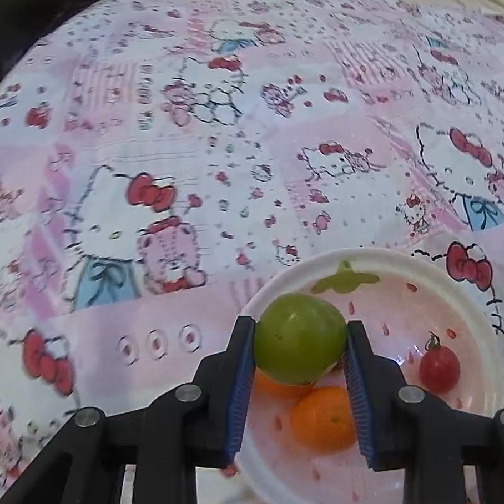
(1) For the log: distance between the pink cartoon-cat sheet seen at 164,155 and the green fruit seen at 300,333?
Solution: 9 inches
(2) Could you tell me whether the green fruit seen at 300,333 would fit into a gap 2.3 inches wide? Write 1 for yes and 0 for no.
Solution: 1
